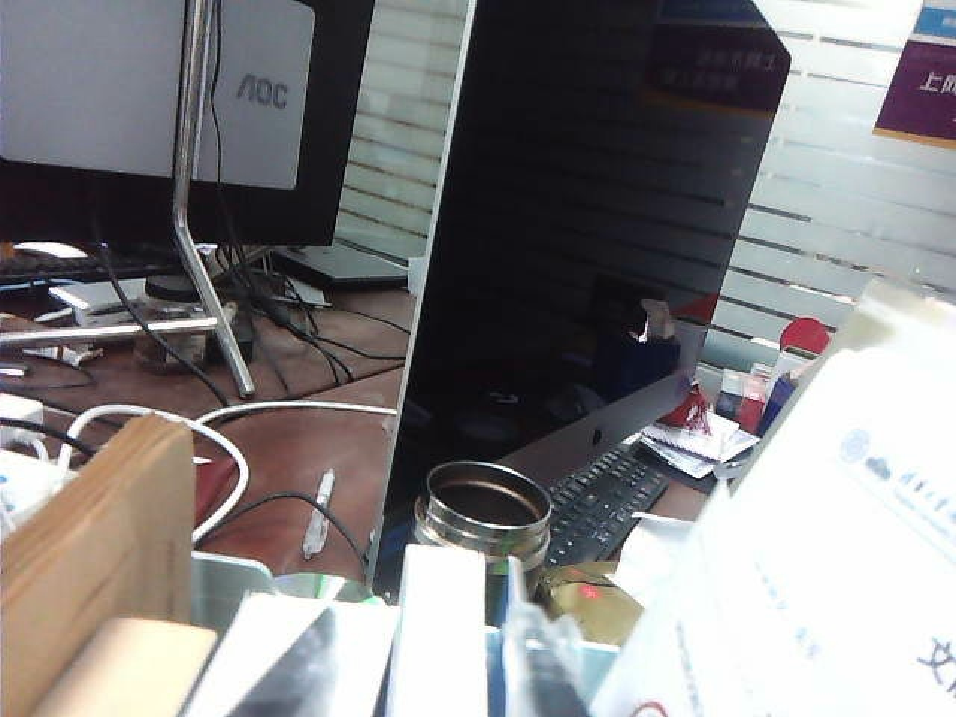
(1) What's the straight-line gap from fingertip to the metal mug at (481, 507)?
Solution: about 316 mm
